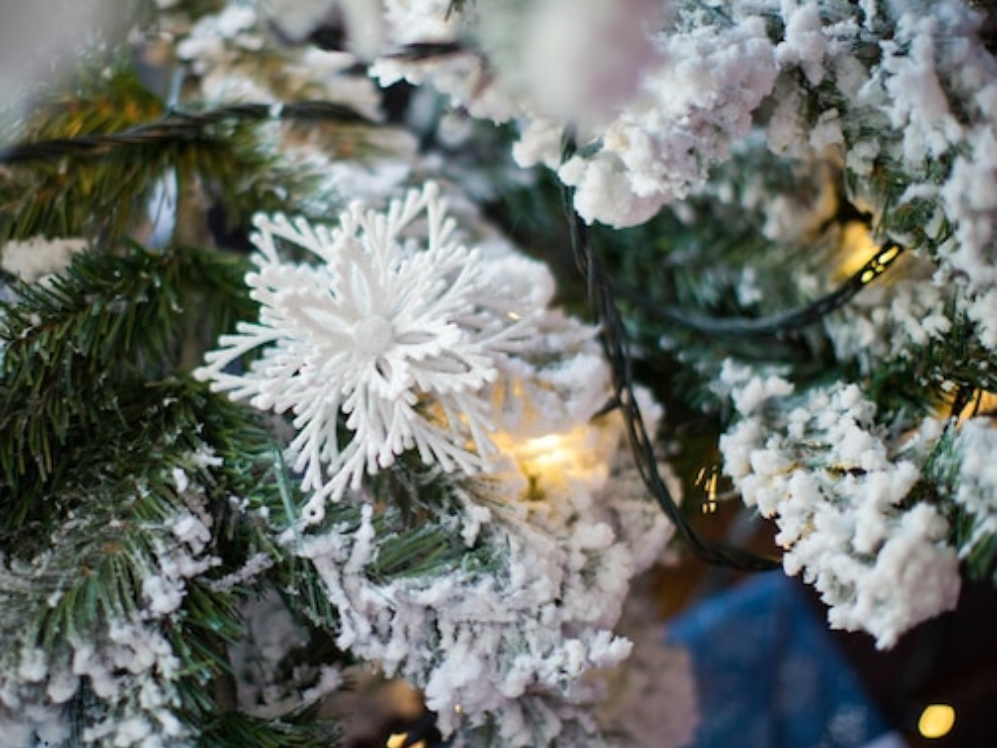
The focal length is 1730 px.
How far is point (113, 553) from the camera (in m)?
0.506
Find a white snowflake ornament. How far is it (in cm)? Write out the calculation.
Pixel: (372, 343)
Edge pixels: (289, 454), (467, 248)
Span in the image = √((467 − 289)² + (454 − 248)²) = 272 px
Actual span ≈ 8.2 cm
Distance from the camera = focal length × actual span ÷ span in the image = 1730 × 8.2 ÷ 272 = 52.2 cm
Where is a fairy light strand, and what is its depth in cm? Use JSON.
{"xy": [127, 137], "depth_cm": 57.0}
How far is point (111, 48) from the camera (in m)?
0.591
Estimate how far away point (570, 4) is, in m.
0.390
